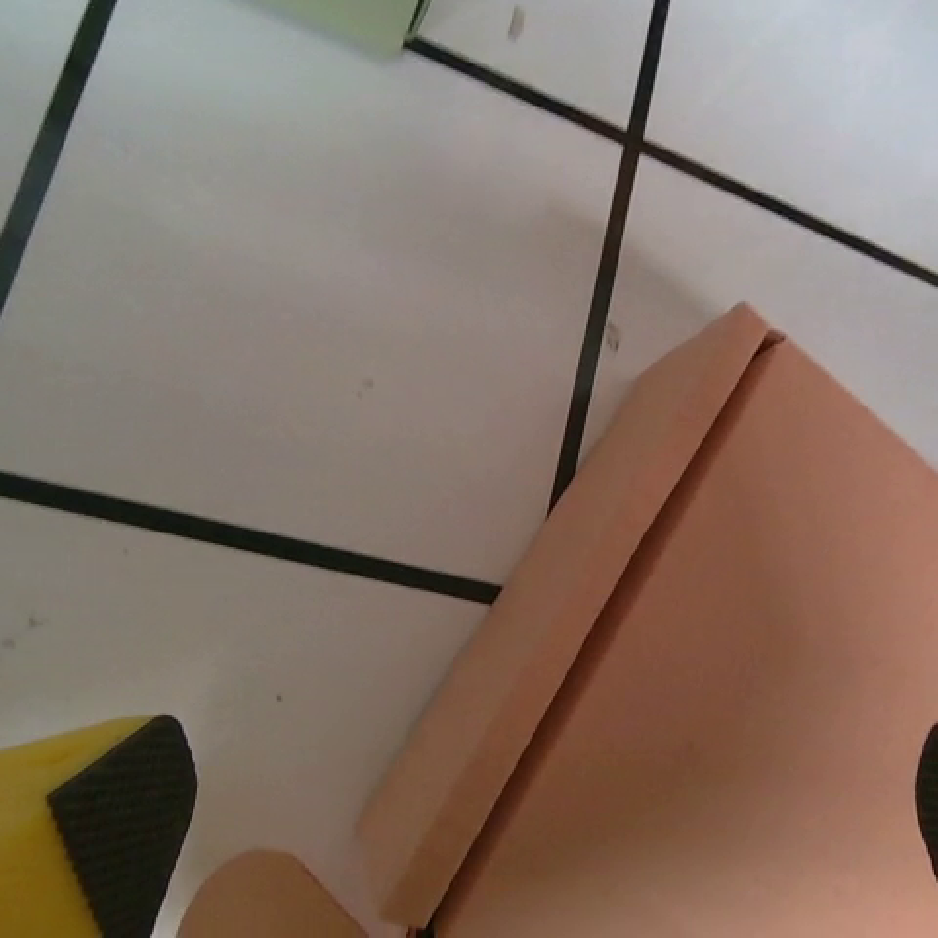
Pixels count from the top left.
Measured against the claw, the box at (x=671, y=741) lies right.
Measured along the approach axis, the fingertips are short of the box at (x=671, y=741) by 13 millimeters.
